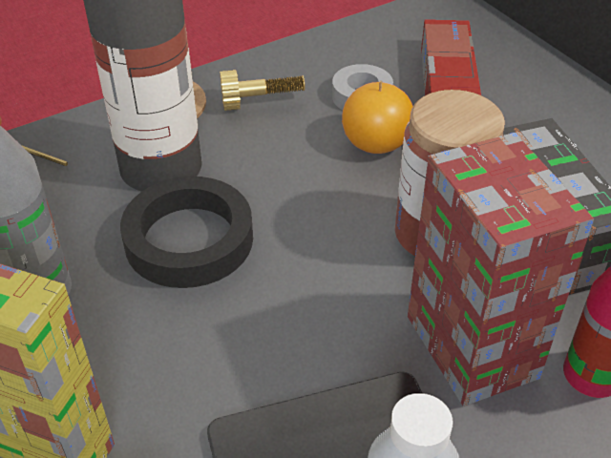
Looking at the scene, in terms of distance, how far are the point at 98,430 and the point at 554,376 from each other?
323 mm

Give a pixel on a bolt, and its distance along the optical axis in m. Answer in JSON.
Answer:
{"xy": [254, 88], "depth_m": 0.824}

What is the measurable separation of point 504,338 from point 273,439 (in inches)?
6.63

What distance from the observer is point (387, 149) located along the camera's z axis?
76.4 centimetres

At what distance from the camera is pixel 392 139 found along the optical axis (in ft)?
2.48

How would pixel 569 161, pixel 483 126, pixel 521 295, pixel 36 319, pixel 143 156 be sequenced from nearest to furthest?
1. pixel 36 319
2. pixel 521 295
3. pixel 483 126
4. pixel 569 161
5. pixel 143 156

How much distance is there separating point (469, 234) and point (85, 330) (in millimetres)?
308

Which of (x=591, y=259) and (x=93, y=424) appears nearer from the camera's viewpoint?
(x=93, y=424)

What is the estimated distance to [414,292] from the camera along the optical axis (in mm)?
620

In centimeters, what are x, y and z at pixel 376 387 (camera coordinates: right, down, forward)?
(5.0, 11.3, 59.3)

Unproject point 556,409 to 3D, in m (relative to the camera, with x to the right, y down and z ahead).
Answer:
(0.177, 0.128, 0.589)

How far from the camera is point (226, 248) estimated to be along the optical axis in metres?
0.67

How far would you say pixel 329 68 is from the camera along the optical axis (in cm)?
88.9

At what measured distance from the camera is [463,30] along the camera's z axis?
87.1 centimetres

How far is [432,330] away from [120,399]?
0.753ft

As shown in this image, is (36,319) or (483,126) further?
(483,126)

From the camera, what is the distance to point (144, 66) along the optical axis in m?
0.66

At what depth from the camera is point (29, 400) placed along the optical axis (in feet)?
1.59
